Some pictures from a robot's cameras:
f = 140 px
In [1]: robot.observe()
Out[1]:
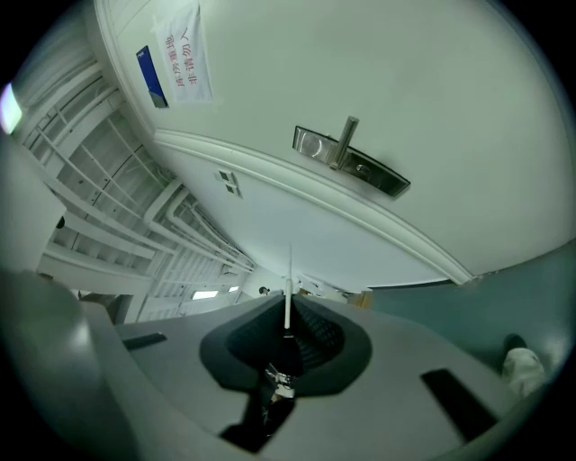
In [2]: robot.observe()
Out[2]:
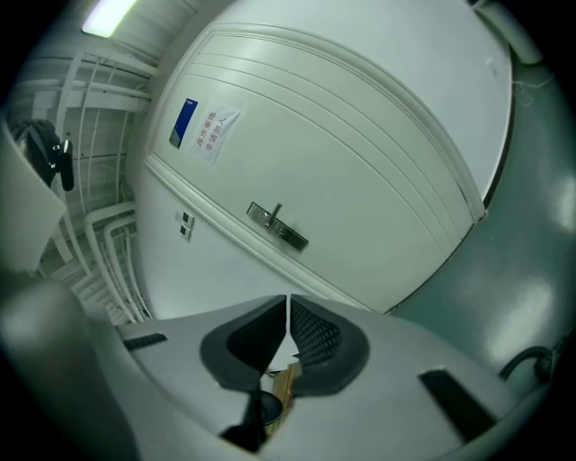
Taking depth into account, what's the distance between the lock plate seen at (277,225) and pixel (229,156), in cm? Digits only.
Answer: 39.7
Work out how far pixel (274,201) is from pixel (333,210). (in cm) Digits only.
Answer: 26.4
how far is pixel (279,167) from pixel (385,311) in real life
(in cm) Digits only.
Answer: 109.7
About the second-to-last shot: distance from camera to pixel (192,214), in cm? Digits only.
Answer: 147.2
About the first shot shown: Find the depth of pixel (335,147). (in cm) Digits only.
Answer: 28.7
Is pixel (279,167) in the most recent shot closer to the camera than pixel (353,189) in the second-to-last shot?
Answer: No.
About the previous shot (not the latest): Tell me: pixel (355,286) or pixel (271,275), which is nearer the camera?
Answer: pixel (355,286)
